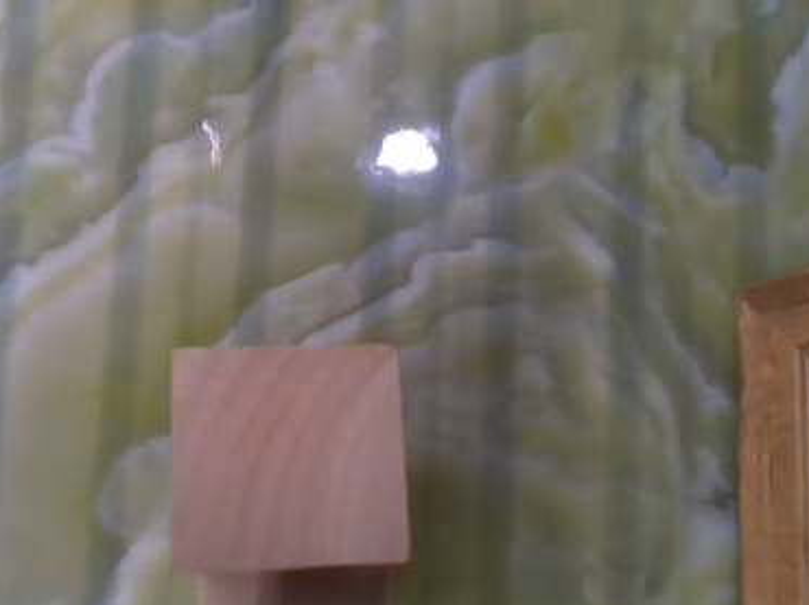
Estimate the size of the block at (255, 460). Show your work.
Physical size ≈ 3.8 cm
Opposite edges: (174, 462), (403, 457)
Size in the image = √((403 - 174)² + (462 - 457)²) = 229 px
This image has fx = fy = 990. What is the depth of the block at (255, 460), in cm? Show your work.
Distance = focal length · physical size / size in the image = 990 · 3.8 / 229 = 16.4 cm
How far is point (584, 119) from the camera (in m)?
0.323
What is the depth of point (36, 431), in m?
0.307
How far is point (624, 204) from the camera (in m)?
0.320
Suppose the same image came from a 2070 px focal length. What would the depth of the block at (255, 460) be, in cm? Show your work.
Distance = focal length · physical size / size in the image = 2070 · 3.8 / 229 = 34.3 cm
